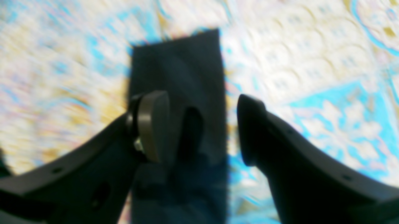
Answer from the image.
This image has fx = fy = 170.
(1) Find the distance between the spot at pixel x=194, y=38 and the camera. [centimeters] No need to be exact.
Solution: 19
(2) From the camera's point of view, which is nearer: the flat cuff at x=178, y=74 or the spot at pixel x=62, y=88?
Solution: flat cuff at x=178, y=74
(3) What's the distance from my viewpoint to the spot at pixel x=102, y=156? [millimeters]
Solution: 64
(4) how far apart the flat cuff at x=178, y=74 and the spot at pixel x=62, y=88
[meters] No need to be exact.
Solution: 0.16
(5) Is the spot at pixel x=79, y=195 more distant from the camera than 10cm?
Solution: Nope.
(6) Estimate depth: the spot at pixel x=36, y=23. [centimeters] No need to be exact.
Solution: 25
